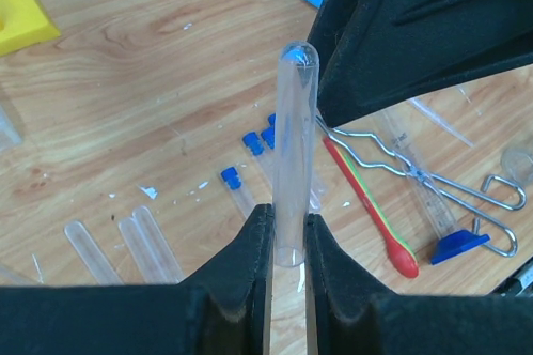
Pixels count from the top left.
open gripper how much for the test tube @ 299,61? 1.3 cm
How long is the test tube @ 299,61 in actual size? 7.6 cm
What is the depth value of the test tube @ 299,61? 12.8 cm
